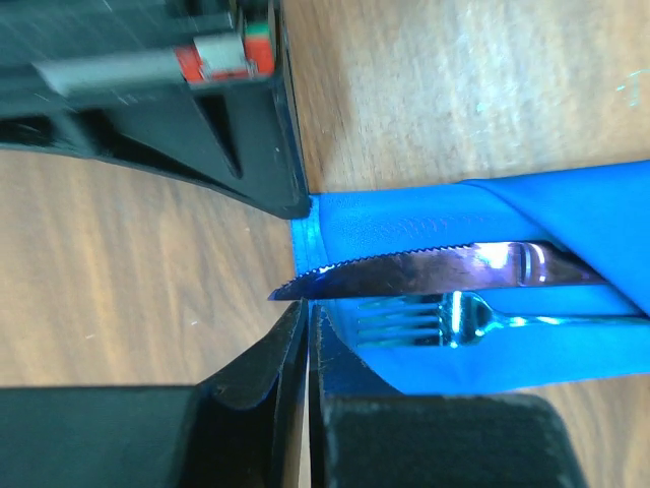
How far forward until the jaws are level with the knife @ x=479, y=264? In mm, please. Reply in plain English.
The approach-axis offset between the TCP and the knife @ x=479, y=264 is 18 mm.

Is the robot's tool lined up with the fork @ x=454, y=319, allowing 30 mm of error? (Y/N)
N

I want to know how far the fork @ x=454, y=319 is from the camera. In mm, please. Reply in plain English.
The fork @ x=454, y=319 has a depth from the camera of 161 mm.

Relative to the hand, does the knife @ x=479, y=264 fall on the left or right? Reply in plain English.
With the gripper as reference, the knife @ x=479, y=264 sits to the right.

